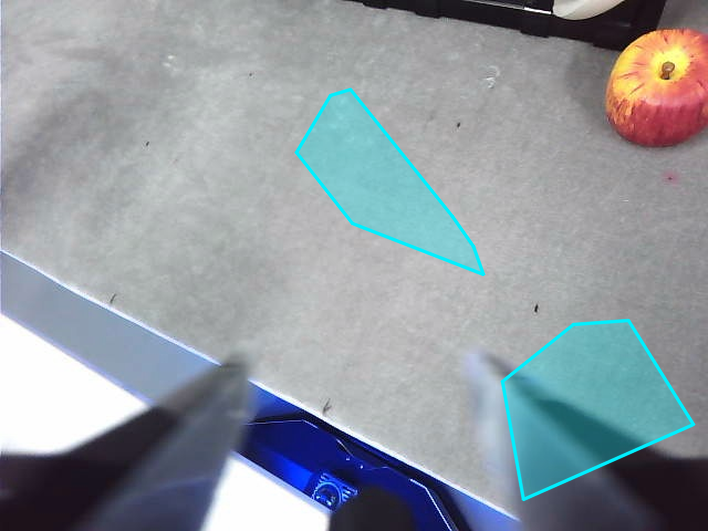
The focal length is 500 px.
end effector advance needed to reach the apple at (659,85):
0.237 m.
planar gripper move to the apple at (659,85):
Right 0.198 m and up 0.063 m.
